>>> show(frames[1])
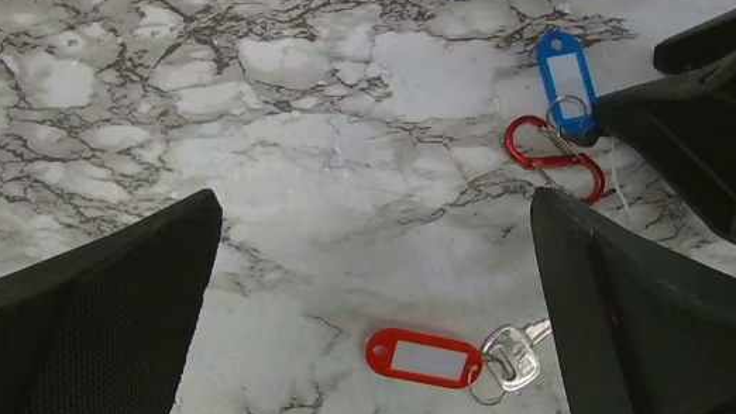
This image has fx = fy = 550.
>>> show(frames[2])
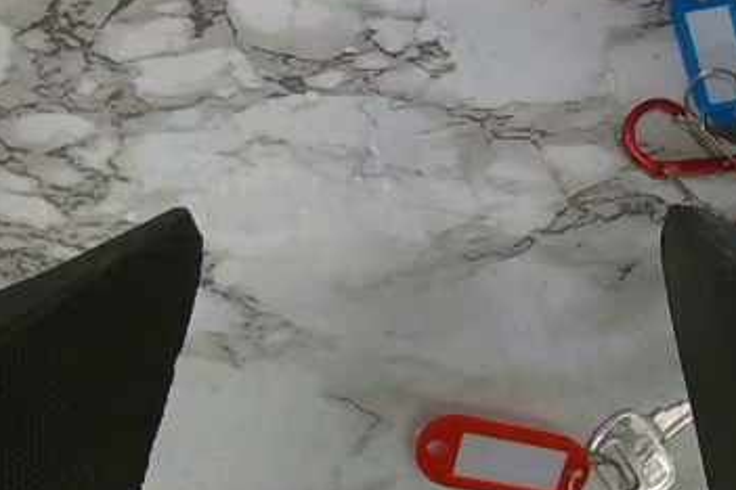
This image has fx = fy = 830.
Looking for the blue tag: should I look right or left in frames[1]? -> right
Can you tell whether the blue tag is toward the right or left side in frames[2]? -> right
